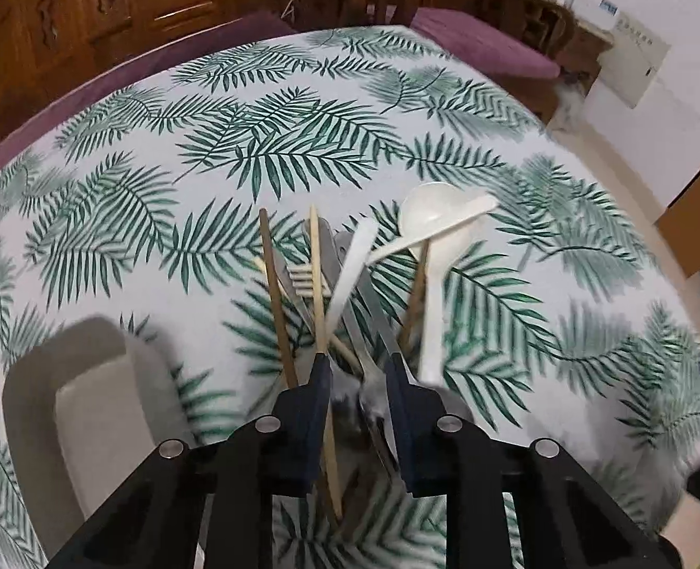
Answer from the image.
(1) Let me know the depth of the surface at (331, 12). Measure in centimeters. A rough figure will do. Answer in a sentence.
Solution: The depth of the surface at (331, 12) is 52 cm.
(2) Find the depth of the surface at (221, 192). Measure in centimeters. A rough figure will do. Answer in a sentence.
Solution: The z-distance from the camera to the surface at (221, 192) is 24 cm.
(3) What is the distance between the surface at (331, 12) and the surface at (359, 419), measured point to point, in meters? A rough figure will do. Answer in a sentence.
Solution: The distance separating the surface at (331, 12) and the surface at (359, 419) is roughly 0.76 m.
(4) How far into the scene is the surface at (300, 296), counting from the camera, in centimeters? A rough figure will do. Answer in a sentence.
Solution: The camera sees the surface at (300, 296) at a depth of 20 cm.
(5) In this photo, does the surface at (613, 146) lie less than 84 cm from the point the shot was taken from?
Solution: no
